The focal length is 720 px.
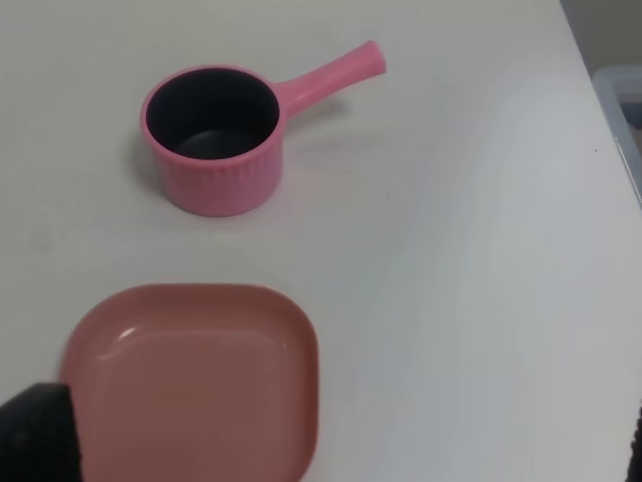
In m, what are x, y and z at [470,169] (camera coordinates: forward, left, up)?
(0.506, -0.105, 0.050)

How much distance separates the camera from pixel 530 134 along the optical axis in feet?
1.73

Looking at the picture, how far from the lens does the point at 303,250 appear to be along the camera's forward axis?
459 mm

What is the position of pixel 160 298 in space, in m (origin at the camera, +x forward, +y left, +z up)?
(0.420, 0.093, -0.033)

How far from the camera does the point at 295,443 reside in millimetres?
379

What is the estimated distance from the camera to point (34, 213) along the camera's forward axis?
1.548ft

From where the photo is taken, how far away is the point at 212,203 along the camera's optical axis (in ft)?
1.51

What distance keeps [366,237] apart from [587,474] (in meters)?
0.19

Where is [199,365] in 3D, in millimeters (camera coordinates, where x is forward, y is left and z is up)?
(408, 69, -70)

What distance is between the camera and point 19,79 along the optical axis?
55.1 cm

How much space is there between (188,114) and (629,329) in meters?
0.31

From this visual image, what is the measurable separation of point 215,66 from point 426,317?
8.22 inches

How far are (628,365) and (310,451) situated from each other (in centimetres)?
18.7

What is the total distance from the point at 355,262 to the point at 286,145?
11.4 cm

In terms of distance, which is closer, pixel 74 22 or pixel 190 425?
pixel 190 425

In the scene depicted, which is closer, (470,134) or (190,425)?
(190,425)

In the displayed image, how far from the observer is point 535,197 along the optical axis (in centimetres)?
48.9

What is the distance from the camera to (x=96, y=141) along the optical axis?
1.681 feet

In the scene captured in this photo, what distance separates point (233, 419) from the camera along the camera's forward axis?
0.39 meters

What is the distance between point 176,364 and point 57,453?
30.2 centimetres
